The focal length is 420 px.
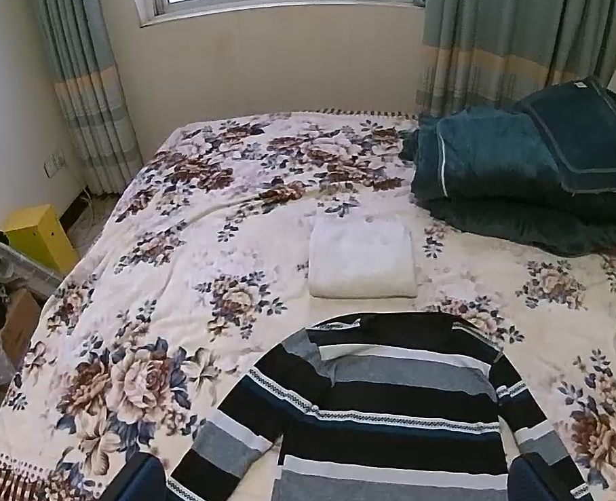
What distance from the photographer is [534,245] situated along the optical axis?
1007 mm

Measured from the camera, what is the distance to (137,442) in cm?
66.5

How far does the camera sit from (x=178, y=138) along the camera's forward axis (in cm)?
157.1

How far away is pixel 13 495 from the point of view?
608 mm

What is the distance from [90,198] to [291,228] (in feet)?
5.149

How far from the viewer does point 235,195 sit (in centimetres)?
123.6

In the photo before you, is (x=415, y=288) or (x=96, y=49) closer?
(x=415, y=288)

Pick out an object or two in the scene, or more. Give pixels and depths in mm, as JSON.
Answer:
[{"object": "folded white garment", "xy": [361, 258], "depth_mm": 959}, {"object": "floral bed", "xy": [168, 292], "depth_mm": 954}, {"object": "striped sweater", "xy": [385, 449], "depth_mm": 639}, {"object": "yellow box", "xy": [39, 235], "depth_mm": 1462}]

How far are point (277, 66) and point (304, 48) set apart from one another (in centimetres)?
14.7

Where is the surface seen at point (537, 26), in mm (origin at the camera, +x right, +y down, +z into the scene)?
(850, -927, 1270)

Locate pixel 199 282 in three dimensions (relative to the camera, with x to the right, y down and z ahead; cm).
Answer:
(-26.0, 7.1, 97.1)

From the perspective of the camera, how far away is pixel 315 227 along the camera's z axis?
1056mm

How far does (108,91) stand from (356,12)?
1163 mm

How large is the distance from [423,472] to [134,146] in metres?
2.006

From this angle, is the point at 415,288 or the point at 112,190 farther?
the point at 112,190

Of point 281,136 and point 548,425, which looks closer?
point 548,425

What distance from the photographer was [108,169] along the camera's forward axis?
1.990m

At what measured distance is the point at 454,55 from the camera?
147.4cm
